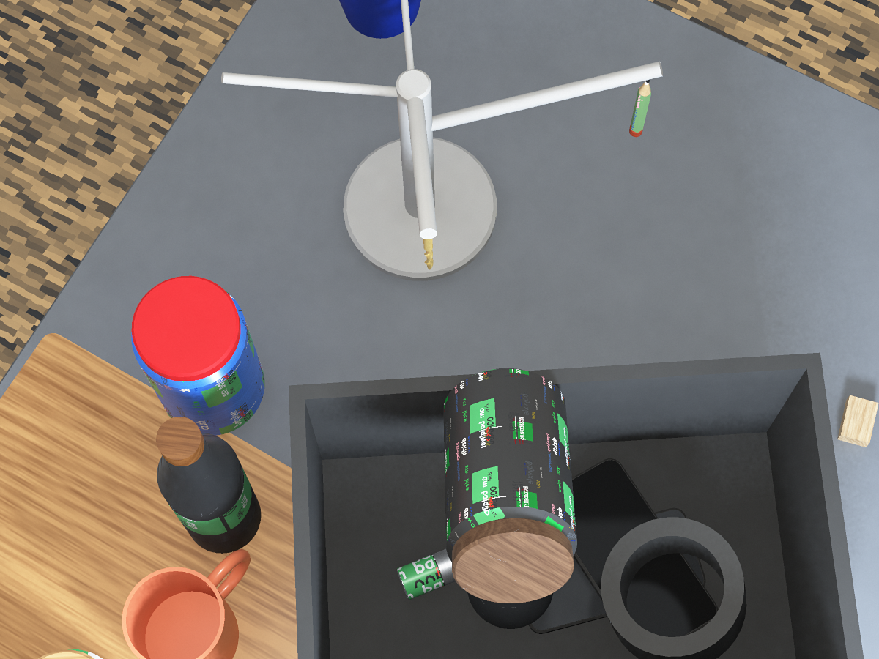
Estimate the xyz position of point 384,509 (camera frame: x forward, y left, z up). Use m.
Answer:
(1.350, 0.043, -0.143)

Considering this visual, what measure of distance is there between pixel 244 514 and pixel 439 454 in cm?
17.5

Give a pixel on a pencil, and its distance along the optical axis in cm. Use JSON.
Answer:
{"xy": [640, 110], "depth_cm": 128.5}

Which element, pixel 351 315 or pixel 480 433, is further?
pixel 351 315

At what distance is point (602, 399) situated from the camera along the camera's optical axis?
1253 millimetres

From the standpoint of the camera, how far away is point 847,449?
53.78 inches

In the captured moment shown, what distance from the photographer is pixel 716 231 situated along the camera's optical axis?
1.430 metres

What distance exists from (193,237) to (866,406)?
22.46 inches

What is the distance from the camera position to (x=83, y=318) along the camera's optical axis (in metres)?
1.410

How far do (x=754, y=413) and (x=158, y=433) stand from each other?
0.466 meters

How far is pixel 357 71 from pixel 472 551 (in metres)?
0.536

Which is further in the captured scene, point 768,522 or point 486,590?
point 768,522

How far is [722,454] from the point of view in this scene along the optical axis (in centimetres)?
136.3

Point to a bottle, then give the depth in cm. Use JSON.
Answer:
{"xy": [206, 487], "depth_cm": 119.1}

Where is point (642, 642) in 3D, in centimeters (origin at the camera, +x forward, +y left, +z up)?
(123.7, -14.8, -22.8)

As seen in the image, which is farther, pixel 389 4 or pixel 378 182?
pixel 378 182

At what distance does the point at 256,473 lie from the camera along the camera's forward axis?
1364mm

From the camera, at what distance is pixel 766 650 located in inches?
51.61

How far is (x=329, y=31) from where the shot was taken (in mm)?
1496
